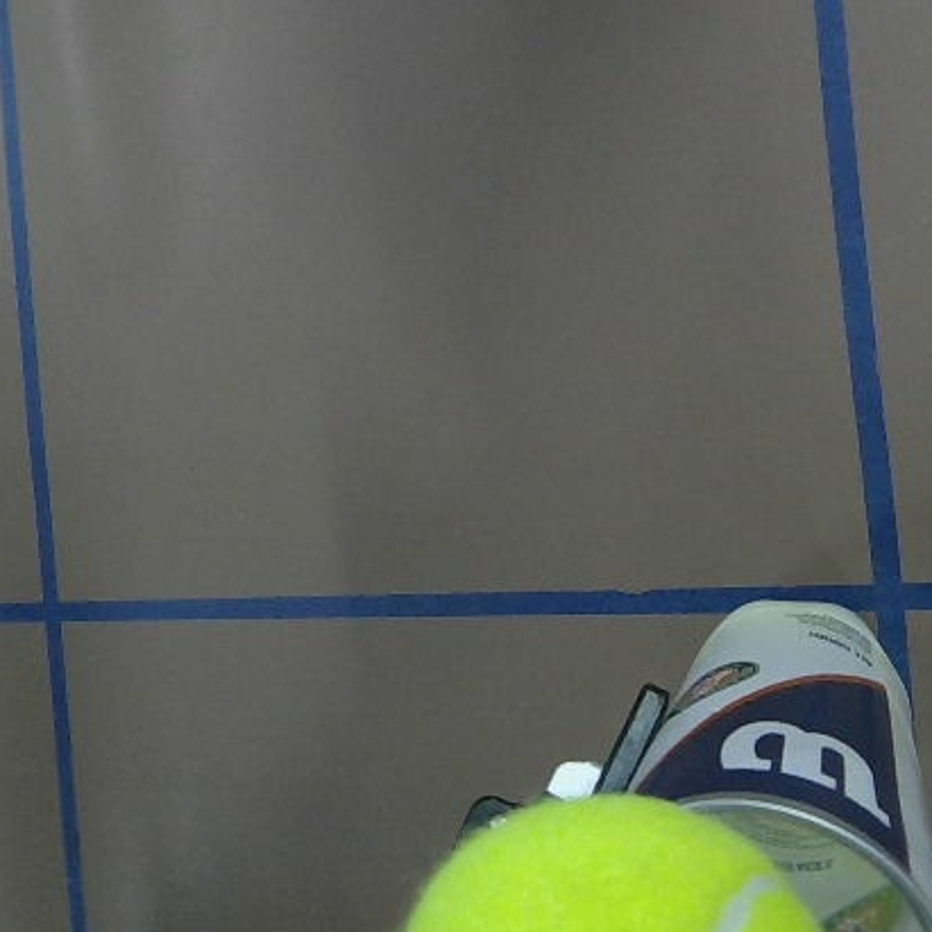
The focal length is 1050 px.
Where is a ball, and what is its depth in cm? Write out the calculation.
Pixel: (611, 883)
Edges: (427, 884), (788, 884)
Size in the image = 788 - 427 = 361 px
Actual size ≈ 4.5 cm
Distance from the camera = focal length * actual size / size in the image = 1050 * 4.5 / 361 = 13.1 cm
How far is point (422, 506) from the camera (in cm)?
45.0
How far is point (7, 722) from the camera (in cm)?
54.2
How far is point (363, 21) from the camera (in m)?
0.453
